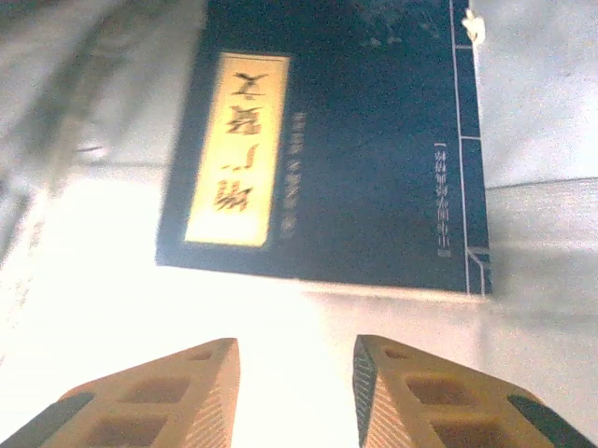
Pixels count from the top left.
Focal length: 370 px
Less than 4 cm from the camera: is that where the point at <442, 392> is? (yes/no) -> No.
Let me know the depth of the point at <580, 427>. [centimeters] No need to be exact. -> 14 cm.
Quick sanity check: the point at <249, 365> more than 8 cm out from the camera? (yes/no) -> Yes.
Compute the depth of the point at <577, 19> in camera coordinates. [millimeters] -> 207 mm.
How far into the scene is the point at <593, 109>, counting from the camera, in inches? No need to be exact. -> 7 in.
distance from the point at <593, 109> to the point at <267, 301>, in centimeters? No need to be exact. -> 19 cm.
